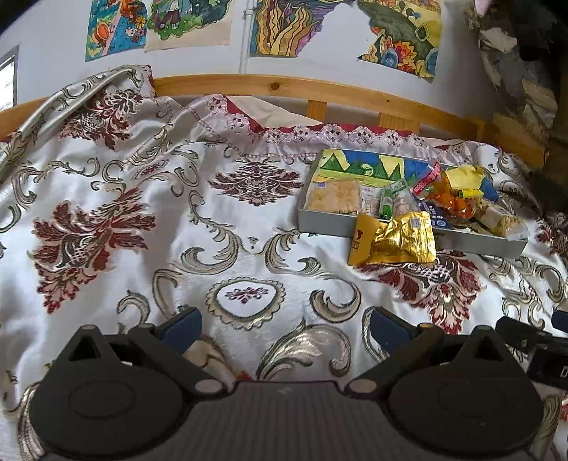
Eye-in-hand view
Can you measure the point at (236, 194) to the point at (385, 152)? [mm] 342 millimetres.
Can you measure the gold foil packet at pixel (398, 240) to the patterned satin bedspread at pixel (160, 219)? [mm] 269 millimetres.
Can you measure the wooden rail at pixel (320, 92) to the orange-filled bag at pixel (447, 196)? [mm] 401 millimetres.
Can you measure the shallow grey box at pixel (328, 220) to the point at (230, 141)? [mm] 305 millimetres.
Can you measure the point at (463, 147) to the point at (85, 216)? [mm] 762 millimetres.
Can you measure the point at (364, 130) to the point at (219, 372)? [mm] 538 millimetres.
